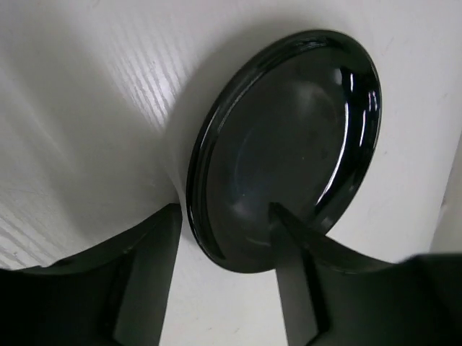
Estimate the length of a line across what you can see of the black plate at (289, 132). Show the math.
Real size: about 14.2 cm
Edges: (224, 268), (341, 34)
Size in the image = sqrt((341 - 224)^2 + (268 - 34)^2) = 262 px
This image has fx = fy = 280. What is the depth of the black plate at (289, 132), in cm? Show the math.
Distance from the camera = focal length * real size / size in the image = 280 * 14.2 / 262 = 15.2 cm
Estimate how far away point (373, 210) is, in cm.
29.0
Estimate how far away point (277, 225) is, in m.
0.126
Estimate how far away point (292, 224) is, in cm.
10.8
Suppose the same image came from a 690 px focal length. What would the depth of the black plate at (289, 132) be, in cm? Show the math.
Distance from the camera = focal length * real size / size in the image = 690 * 14.2 / 262 = 37.4 cm
